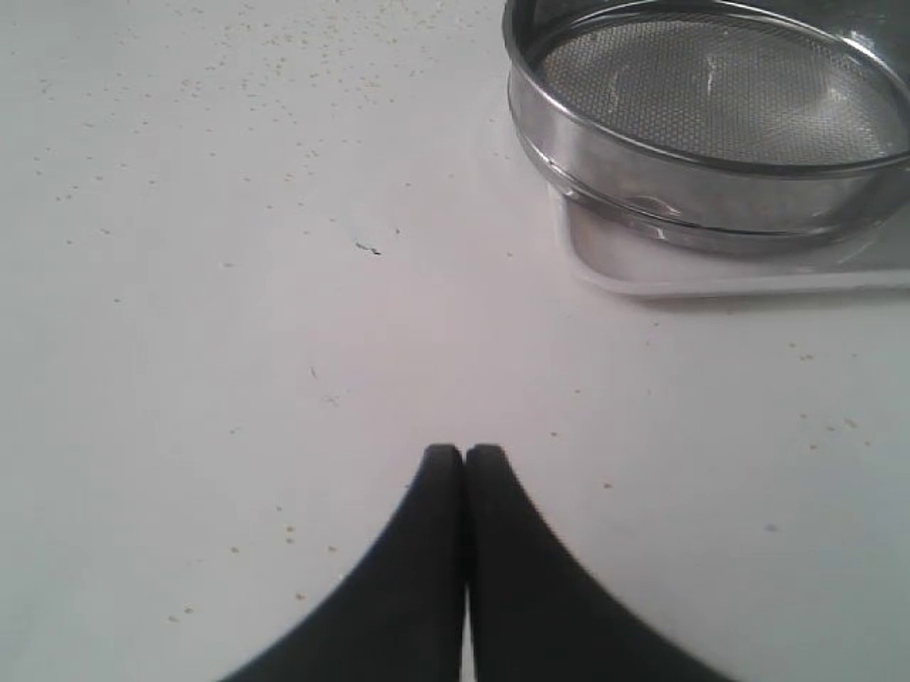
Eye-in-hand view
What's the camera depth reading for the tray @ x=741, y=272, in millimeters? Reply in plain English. Depth: 299 mm.
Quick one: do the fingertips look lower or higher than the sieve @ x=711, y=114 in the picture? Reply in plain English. In the picture, the fingertips appear lower than the sieve @ x=711, y=114.
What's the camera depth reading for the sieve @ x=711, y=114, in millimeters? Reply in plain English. Depth: 346 mm.
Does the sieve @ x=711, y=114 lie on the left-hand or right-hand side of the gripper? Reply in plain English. It's right for the sieve @ x=711, y=114.
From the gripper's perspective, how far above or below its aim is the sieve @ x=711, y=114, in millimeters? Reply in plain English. Just 40 mm up.
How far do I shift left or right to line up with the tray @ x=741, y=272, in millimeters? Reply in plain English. Something like 121 mm right.
